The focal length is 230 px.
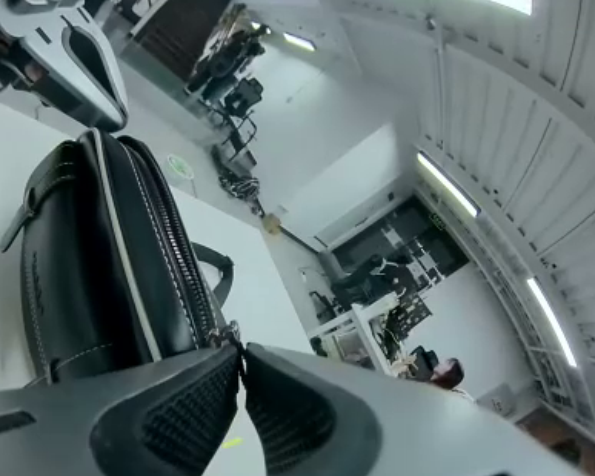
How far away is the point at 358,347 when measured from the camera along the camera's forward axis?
2.402 meters

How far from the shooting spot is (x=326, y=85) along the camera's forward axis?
3.570 m

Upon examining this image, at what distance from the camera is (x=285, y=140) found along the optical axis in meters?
3.641

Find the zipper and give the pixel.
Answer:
(172,237)

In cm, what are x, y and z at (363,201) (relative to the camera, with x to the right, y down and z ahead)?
(124.3, -66.4, 435.2)

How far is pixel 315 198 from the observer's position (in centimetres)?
366.0

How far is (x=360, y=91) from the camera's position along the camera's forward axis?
10.670 ft

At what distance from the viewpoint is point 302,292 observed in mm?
3180

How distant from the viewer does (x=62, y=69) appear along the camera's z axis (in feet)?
0.258

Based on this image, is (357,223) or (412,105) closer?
(412,105)

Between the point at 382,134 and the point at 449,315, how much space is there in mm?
3338

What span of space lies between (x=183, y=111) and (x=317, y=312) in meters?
3.478

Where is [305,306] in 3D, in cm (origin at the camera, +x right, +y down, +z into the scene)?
(11.4, 88.6, 298.4)

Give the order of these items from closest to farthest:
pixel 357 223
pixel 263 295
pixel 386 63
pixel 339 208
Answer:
pixel 263 295 < pixel 386 63 < pixel 339 208 < pixel 357 223

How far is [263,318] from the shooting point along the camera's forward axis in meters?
0.511

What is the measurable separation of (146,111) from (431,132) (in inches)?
155.74

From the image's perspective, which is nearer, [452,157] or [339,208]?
[452,157]

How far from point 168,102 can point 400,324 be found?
3.631 metres
